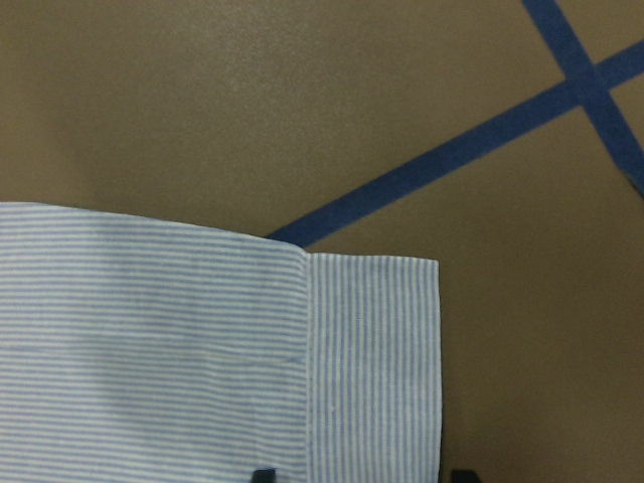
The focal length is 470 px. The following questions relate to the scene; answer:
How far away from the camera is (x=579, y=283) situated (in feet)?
0.51

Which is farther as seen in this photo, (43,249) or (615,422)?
(43,249)

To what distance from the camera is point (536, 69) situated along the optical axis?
0.525 ft

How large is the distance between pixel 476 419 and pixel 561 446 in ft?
0.09

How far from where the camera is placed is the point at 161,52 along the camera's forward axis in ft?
0.57

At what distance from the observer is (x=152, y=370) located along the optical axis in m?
0.17

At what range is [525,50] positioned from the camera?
6.33 inches

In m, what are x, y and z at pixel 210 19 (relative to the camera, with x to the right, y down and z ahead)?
(-0.042, -0.082, 0.173)

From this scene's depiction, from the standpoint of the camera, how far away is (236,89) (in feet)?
0.56

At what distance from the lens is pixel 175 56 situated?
174mm

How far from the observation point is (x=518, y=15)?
16.2 centimetres

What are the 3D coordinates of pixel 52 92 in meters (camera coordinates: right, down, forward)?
(-0.104, -0.057, 0.178)

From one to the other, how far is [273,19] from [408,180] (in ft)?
0.25

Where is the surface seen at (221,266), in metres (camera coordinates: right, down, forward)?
(-0.036, 0.009, 0.164)

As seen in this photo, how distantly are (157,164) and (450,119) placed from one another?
4.21 inches

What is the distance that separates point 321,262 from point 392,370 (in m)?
0.04

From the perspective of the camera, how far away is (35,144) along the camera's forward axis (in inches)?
7.00

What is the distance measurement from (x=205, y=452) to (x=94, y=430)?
4.2cm

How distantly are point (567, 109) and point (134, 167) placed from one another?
0.15 meters
